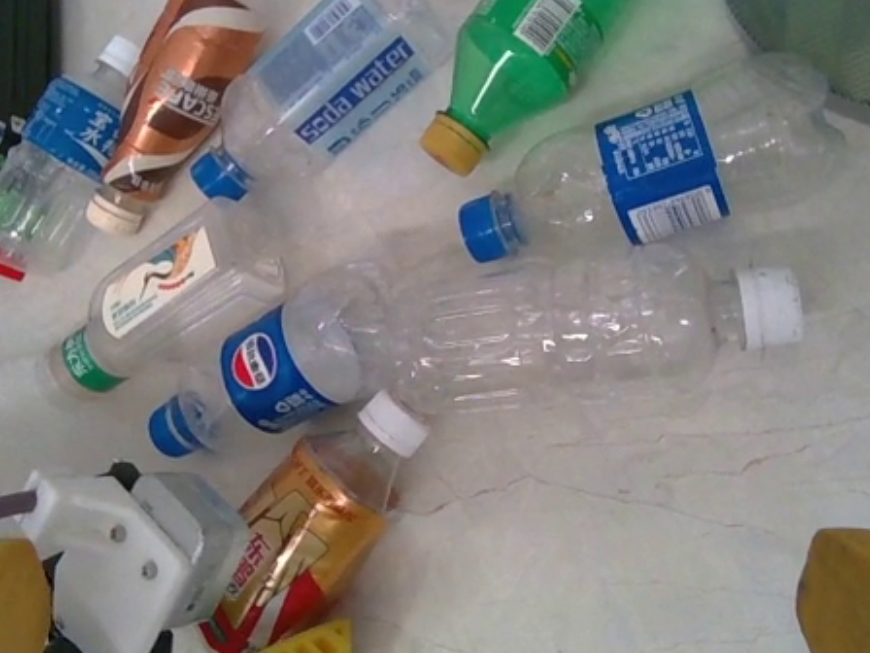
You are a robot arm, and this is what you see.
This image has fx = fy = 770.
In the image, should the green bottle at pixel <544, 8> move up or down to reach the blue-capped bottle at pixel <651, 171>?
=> down
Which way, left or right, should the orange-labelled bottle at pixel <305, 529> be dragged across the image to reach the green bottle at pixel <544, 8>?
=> right
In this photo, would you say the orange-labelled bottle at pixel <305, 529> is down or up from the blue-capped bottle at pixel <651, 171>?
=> down
